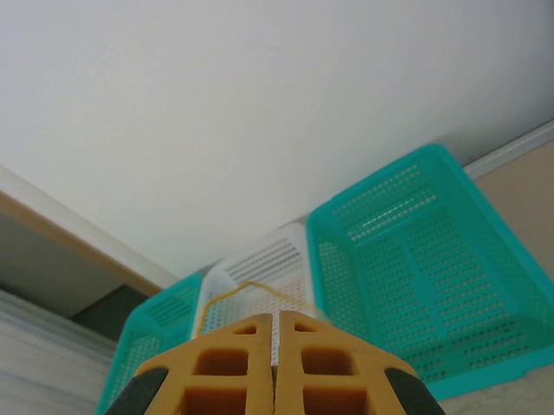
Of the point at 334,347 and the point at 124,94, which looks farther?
the point at 124,94

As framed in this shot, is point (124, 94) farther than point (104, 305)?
No

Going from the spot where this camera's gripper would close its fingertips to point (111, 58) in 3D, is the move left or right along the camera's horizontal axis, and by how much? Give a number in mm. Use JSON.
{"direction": "left", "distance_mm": 257}

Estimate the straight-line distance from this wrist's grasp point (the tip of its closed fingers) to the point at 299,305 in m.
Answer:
0.576

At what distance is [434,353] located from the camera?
1.473ft

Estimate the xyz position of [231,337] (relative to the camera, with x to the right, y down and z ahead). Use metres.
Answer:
(-0.010, 0.030, 0.076)

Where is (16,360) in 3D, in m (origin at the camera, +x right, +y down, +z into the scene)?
(-0.609, 0.367, 0.798)

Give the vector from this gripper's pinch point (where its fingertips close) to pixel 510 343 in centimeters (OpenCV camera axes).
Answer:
(27.9, 13.0, 30.7)

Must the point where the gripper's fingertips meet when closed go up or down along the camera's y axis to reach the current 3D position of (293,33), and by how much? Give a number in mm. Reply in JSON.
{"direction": "up", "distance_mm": 291}

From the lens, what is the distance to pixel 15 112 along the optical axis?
1.943 feet

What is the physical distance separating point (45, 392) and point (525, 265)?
1.011 metres

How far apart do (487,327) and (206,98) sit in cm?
52.7

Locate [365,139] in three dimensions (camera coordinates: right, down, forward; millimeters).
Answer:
(165, -120, 621)

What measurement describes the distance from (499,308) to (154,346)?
0.748 m

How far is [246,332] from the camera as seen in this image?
0.266 feet

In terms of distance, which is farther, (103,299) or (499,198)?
(103,299)

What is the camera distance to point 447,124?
0.607 m

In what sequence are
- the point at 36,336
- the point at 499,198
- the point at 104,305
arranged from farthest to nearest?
1. the point at 104,305
2. the point at 36,336
3. the point at 499,198

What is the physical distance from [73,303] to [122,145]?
11.162 ft

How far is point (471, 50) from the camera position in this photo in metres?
0.530

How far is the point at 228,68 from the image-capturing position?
21.17 inches

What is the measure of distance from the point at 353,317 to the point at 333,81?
37.5 cm

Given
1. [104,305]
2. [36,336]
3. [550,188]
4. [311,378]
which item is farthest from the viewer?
[104,305]

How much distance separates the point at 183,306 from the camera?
0.826 m

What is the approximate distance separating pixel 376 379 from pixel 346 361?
0.011m

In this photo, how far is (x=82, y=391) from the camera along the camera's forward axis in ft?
2.881

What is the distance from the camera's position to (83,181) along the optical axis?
0.692m
